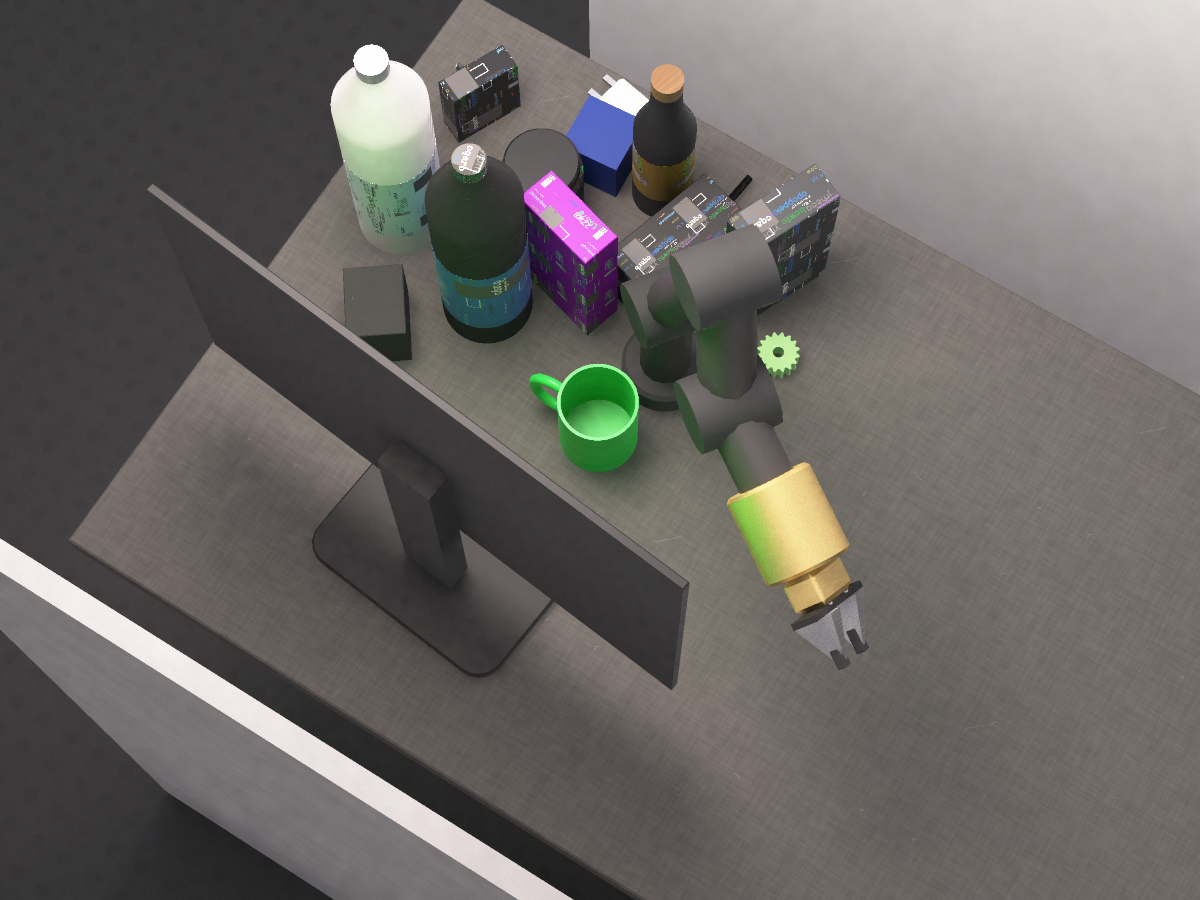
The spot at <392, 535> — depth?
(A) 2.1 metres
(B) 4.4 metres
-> A
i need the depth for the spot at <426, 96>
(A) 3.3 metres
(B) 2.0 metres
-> B
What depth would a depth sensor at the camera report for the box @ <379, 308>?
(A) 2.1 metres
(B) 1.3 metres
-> A
